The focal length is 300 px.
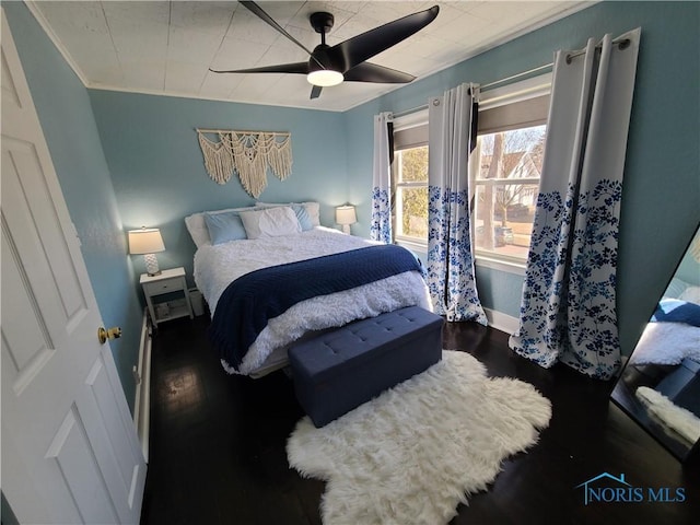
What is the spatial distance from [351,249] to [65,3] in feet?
7.20

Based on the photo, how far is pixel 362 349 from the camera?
177cm

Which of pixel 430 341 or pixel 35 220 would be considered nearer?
pixel 35 220

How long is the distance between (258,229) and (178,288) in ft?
3.41

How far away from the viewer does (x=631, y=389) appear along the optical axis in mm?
1770

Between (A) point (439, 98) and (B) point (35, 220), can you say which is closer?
(B) point (35, 220)

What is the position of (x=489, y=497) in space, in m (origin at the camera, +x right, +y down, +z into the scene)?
(0.62, 1.05, 1.32)

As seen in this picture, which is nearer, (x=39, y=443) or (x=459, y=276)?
(x=39, y=443)

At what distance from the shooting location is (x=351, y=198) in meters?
4.42

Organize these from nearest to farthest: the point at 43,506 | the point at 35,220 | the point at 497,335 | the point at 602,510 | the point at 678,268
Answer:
1. the point at 43,506
2. the point at 35,220
3. the point at 602,510
4. the point at 678,268
5. the point at 497,335

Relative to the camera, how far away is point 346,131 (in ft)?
14.0

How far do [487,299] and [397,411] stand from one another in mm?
1549

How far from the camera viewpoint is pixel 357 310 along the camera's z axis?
6.92 ft

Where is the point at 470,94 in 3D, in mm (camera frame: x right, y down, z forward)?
(1010, -1403, 2469)

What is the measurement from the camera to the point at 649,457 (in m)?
1.46

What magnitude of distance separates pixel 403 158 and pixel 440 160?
0.83m

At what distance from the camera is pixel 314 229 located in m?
3.87

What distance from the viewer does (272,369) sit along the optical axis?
203cm

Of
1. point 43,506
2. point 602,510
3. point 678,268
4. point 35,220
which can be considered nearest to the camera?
point 43,506

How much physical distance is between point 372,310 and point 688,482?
68.4 inches

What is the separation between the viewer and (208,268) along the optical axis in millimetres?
2650

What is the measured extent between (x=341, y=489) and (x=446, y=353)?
131 centimetres

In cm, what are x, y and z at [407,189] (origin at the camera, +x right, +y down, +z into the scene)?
(71, -90, 367)
